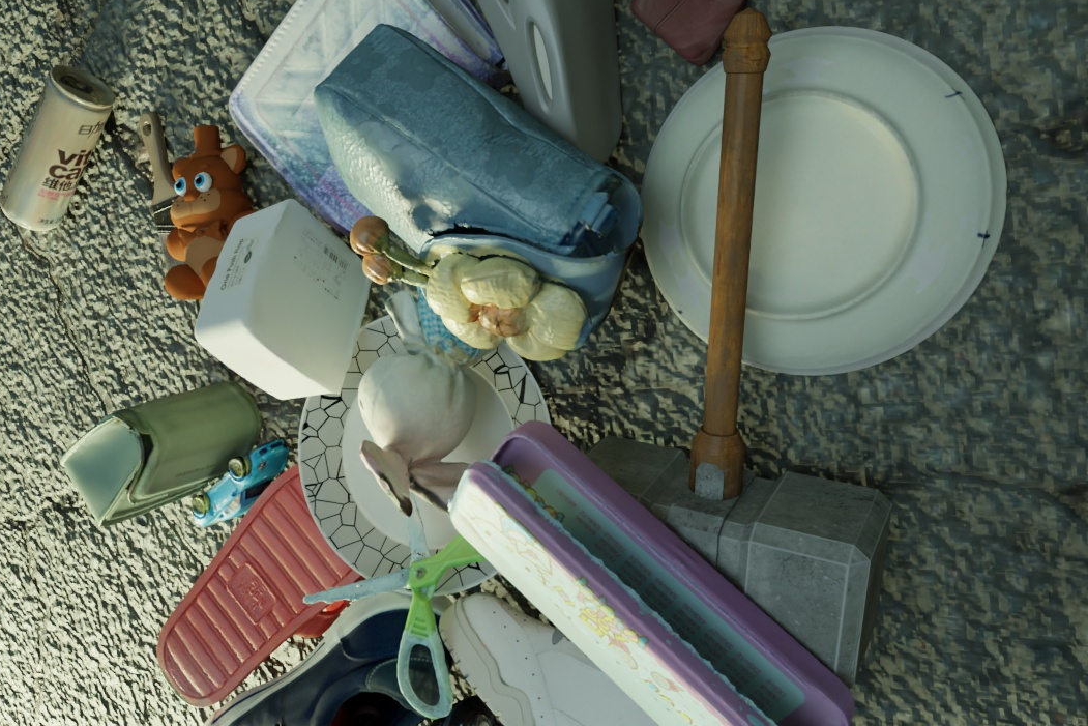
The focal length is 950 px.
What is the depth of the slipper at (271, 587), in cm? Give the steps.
Edge pixels: (317, 526), (186, 702)
Actual size parallel to the image plane ≈ 16.5 cm
Apparent size = √((317 - 186)² + (702 - 526)²) = 219 px
Depth = focal length × actual size / apparent size = 950 × 16.5 / 219 = 71.6 cm
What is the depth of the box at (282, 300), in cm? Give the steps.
Edge pixels: (320, 221), (256, 387)
Actual size parallel to the image plane ≈ 12.1 cm
Apparent size = √((320 - 256)² + (387 - 221)²) = 178 px
Depth = focal length × actual size / apparent size = 950 × 12.1 / 178 = 64.6 cm
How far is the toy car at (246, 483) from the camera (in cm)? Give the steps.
Edge pixels: (283, 439), (198, 526)
Actual size parallel to the image plane ≈ 9.4 cm
Apparent size = √((283 - 198)² + (526 - 439)²) = 122 px
Depth = focal length × actual size / apparent size = 950 × 9.4 / 122 = 73.2 cm
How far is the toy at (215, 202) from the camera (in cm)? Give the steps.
Edge pixels: (215, 126), (199, 300)
Actual size parallel to the image plane ≈ 13.0 cm
Apparent size = √((215 - 199)² + (300 - 126)²) = 175 px
Depth = focal length × actual size / apparent size = 950 × 13.0 / 175 = 70.6 cm
